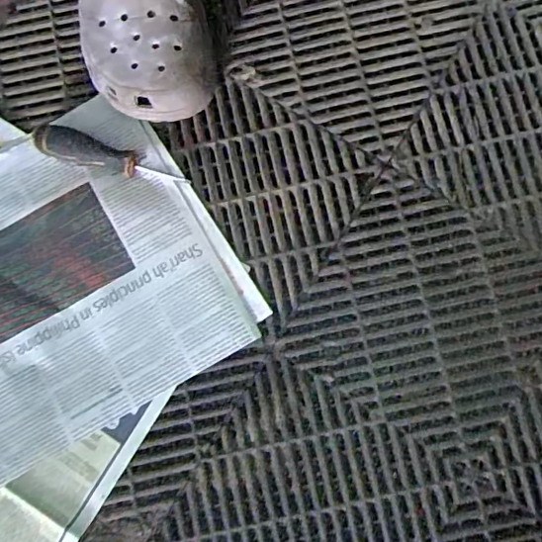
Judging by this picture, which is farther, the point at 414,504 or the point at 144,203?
the point at 144,203

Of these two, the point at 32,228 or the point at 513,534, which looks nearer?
the point at 513,534

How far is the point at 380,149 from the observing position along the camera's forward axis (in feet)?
1.714

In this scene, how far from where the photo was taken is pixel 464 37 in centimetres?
54.0

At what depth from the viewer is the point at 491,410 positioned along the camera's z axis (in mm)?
476

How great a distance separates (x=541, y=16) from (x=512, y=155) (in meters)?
0.153

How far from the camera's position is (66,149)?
50.0cm

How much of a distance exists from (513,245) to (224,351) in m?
0.282

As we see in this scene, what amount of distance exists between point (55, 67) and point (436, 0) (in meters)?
0.390

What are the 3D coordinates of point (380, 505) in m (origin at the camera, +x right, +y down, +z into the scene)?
(0.092, 0.198, 0.462)

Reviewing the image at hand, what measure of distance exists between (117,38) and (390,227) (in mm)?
305

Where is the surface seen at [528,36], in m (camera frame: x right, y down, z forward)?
(0.254, -0.231, 0.541)

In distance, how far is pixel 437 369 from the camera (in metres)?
0.484

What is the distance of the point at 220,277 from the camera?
49.8 cm

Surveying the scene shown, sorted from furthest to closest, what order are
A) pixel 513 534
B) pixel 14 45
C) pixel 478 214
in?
1. pixel 14 45
2. pixel 478 214
3. pixel 513 534

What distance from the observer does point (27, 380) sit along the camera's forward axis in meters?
0.489

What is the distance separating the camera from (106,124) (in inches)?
20.64

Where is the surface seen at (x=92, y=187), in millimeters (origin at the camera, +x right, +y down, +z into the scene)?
(-168, -78, 516)

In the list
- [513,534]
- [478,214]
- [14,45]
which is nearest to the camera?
[513,534]

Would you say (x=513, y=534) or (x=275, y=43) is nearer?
(x=513, y=534)

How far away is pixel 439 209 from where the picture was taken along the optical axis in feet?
1.675

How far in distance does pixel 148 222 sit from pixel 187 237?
39 millimetres

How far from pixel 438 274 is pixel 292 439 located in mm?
198
